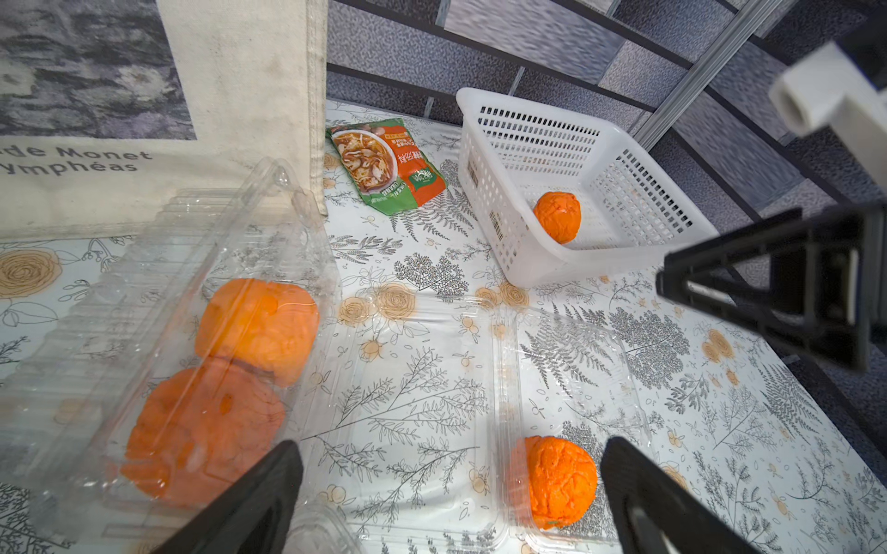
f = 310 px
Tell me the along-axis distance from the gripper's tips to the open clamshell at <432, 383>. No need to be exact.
Roughly 0.14 meters.

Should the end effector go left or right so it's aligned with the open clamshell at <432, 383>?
Left.

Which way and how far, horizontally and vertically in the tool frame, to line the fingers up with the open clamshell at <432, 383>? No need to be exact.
Left: 0.01 meters, down: 0.12 meters.

